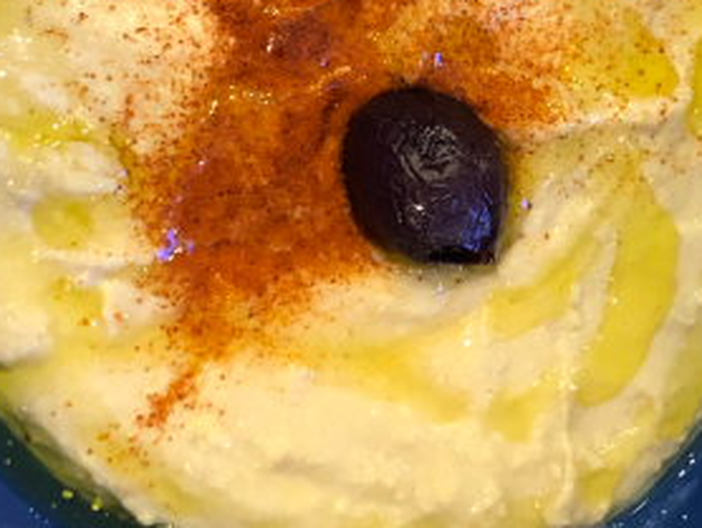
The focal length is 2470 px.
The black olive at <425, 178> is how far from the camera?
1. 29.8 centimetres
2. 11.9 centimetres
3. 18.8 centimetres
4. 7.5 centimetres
1
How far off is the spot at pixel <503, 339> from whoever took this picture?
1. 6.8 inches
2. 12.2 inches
2
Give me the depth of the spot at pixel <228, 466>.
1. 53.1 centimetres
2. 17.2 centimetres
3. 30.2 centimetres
3
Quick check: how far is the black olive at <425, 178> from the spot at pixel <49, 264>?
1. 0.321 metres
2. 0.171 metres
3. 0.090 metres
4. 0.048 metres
4
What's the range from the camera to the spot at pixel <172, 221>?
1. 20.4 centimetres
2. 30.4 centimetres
2
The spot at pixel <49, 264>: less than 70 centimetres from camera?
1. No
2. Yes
2
